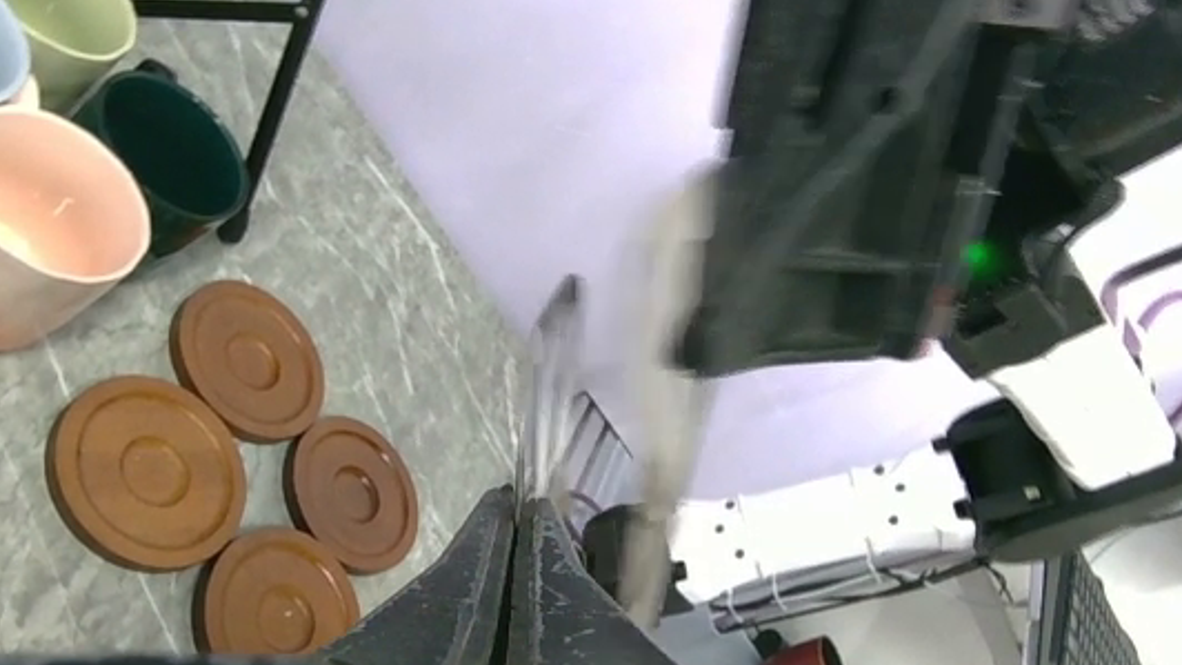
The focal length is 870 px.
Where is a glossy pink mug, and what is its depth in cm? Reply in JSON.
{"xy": [23, 216], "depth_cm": 41.6}
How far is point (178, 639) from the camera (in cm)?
45.1
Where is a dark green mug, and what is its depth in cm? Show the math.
Pixel: (167, 136)
Edges: (122, 74), (210, 231)
Span in the image = sqrt((210 - 122)^2 + (231 - 74)^2) = 180 px
Real span ≈ 9.3 cm
Depth = focal length * real span / span in the image = 870 * 9.3 / 180 = 45.0 cm
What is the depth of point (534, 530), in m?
0.122
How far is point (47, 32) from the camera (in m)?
0.478
